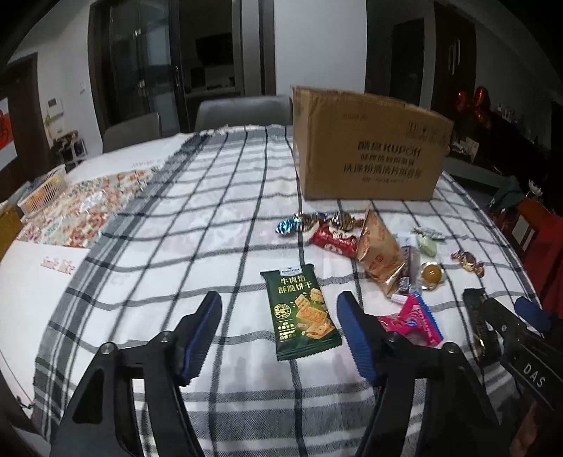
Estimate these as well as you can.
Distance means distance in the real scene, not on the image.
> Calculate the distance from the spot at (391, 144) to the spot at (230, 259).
about 0.252 meters
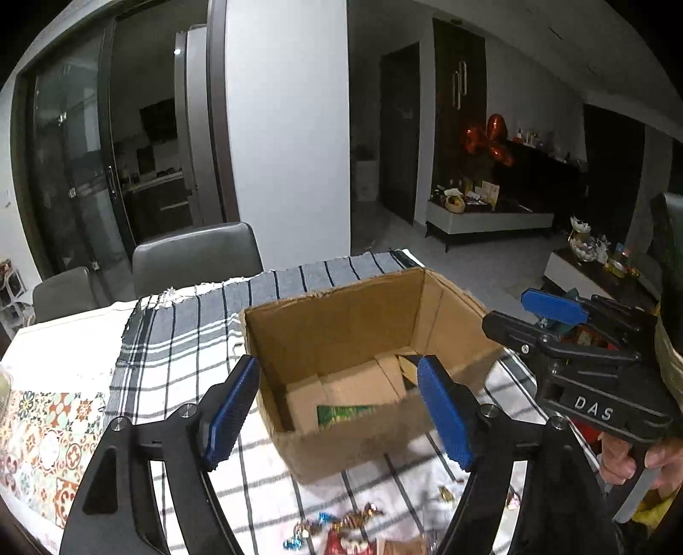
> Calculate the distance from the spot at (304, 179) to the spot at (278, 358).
about 1.141 meters
